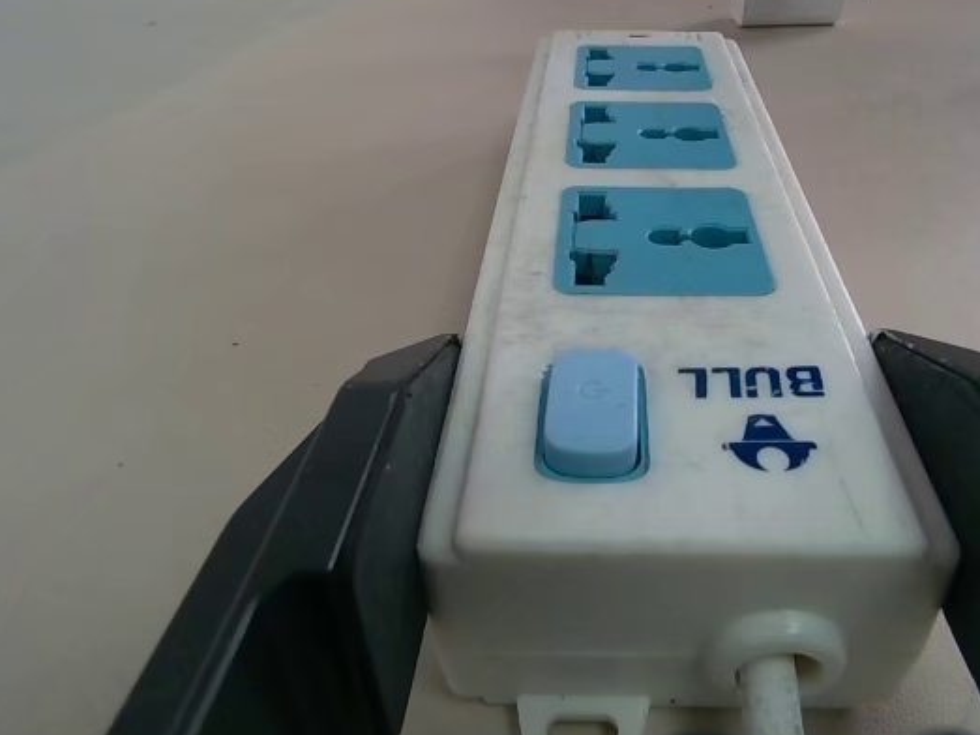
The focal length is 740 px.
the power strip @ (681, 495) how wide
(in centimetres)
About 5.6 centimetres across.
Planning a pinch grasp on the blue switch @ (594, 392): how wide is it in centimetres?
Somewhere near 1.1 centimetres.
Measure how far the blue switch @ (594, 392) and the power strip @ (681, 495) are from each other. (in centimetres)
Somewhere around 1.5 centimetres.
